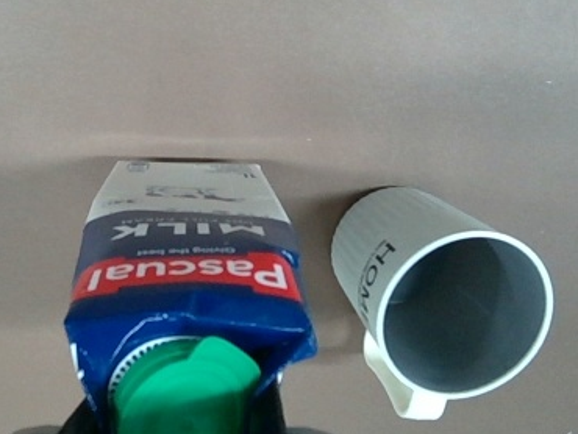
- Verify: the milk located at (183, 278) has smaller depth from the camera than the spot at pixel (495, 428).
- Yes
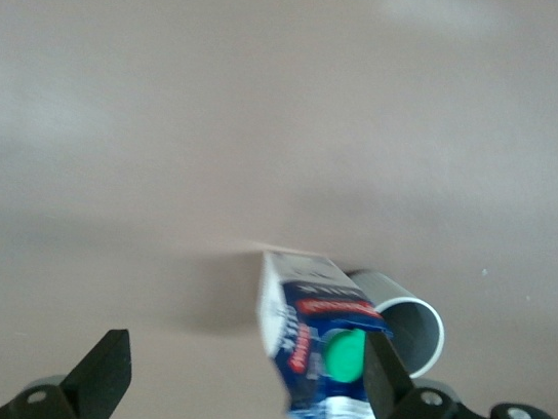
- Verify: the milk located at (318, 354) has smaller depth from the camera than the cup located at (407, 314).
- Yes
